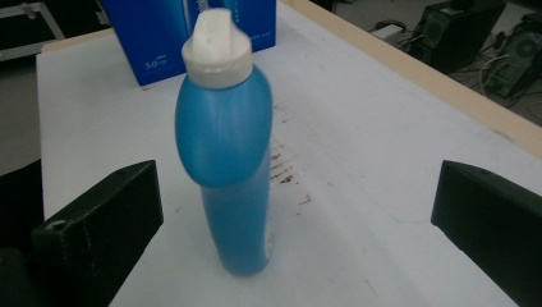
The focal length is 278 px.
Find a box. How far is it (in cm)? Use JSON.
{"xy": [158, 32], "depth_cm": 38.7}
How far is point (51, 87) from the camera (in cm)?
43.1
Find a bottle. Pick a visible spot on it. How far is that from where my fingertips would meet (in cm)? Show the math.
Where the fingertips would meet: at (292, 174), depth ~ 11.2 cm
Bottle: at (228, 158), depth ~ 12.8 cm
Forward = object depth - fingertip depth = 12.8 - 11.2 = 1.6 cm
Right of the fingertips ~ -2.8 cm
Down from the fingertips ~ -0.6 cm
Straight-line distance = sqrt(forward**2 + right**2 + down**2) = sqrt(1.6**2 + (-2.8)**2 + (-0.6)**2) = 3.3 cm
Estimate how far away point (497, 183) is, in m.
0.074
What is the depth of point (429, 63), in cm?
145.3
